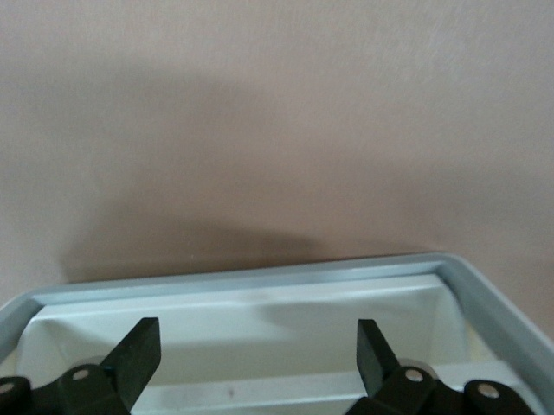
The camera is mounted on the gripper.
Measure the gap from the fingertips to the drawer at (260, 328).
around 3.9 centimetres
